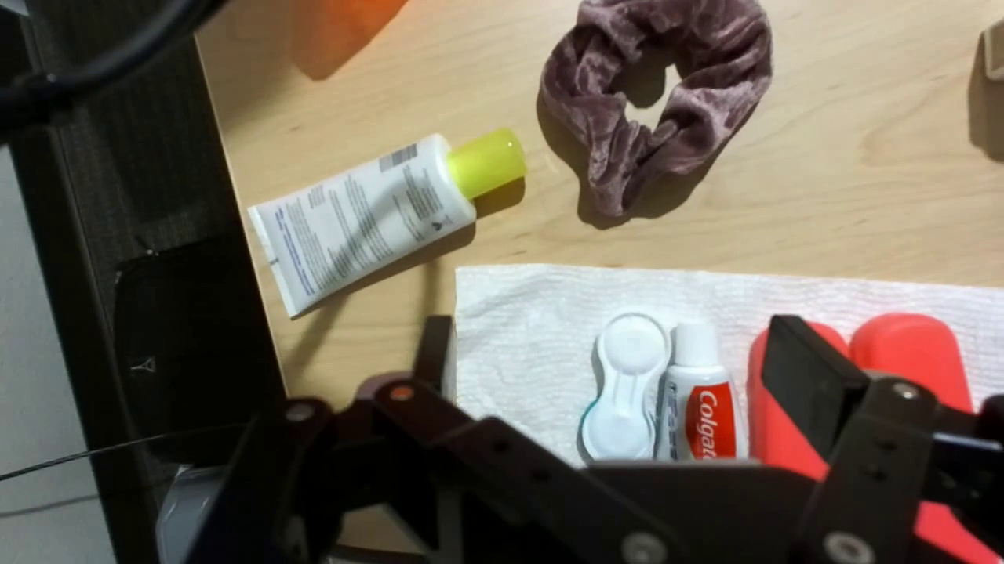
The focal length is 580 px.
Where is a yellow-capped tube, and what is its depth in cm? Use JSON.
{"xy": [369, 222], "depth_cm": 24.0}
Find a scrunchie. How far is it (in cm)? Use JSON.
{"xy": [714, 110], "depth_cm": 22.1}
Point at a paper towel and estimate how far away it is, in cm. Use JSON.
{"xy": [522, 336], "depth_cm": 25.5}
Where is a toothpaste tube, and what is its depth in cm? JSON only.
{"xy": [698, 414], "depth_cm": 23.2}
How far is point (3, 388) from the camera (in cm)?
88.8
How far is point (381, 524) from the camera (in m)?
0.27
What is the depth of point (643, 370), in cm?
24.2
